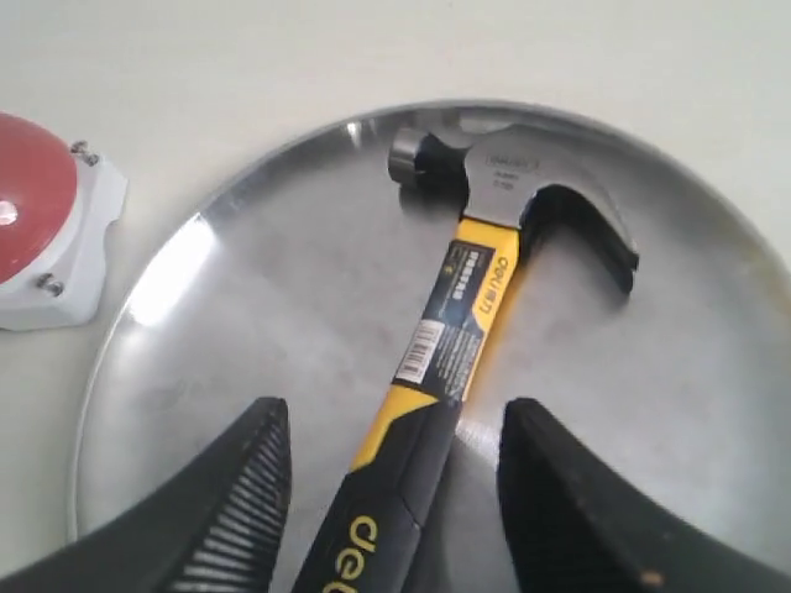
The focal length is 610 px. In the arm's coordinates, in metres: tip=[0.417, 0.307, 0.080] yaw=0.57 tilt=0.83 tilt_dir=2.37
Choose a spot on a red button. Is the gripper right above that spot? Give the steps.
Red button: at (37, 163)
Where the gripper would land: (456, 491)
Error right in the image ≈ -0.163 m
Error up in the image ≈ 0.126 m
Image right, in the arm's axes = (cos(yaw), sin(yaw)) = (cos(0.57), sin(0.57)) = (0.842, 0.540)
Image up, in the arm's axes = (-sin(yaw), cos(yaw)) = (-0.540, 0.842)
Move = error right · image right + error up · image up = -0.163 · (0.842, 0.540) + 0.126 · (-0.540, 0.842) = (-0.205, 0.018) m
Target = tip + move = (0.417, 0.307) + (-0.205, 0.018) = (0.212, 0.325) m
Distance to move = √((-0.205)² + 0.018²) = 0.206 m
Lined up (within 0.02 m)? 0.206 ≥ 0.02, so no
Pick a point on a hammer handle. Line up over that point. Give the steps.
Hammer handle: at (363, 549)
Where the gripper would land: (456, 491)
Error right in the image ≈ -0.024 m
Error up in the image ≈ -0.018 m
Image right, in the arm's axes = (cos(yaw), sin(yaw)) = (cos(0.57), sin(0.57)) = (0.842, 0.540)
Image up, in the arm's axes = (-sin(yaw), cos(yaw)) = (-0.540, 0.842)
Move = error right · image right + error up · image up = -0.024 · (0.842, 0.540) + (-0.018) · (-0.540, 0.842) = (-0.010, -0.028) m
Target = tip + move = (0.417, 0.307) + (-0.010, -0.028) = (0.407, 0.279) m
Distance to move = √((-0.010)² + (-0.028)²) = 0.030 m
Lined up before the move (within 0.02 m)? 0.030 ≥ 0.02, so no
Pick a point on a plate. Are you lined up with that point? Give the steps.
Plate: at (287, 293)
Where the gripper would land: (456, 491)
Error right in the image ≈ -0.069 m
Error up in the image ≈ 0.080 m
Image right, in the arm's axes = (cos(yaw), sin(yaw)) = (cos(0.57), sin(0.57)) = (0.842, 0.540)
Image up, in the arm's axes = (-sin(yaw), cos(yaw)) = (-0.540, 0.842)
Move = error right · image right + error up · image up = -0.069 · (0.842, 0.540) + 0.080 · (-0.540, 0.842) = (-0.101, 0.030) m
Target = tip + move = (0.417, 0.307) + (-0.101, 0.030) = (0.316, 0.337) m
Distance to move = √((-0.101)² + 0.030²) = 0.105 m
Lined up (within 0.02 m)? 0.105 ≥ 0.02, so no
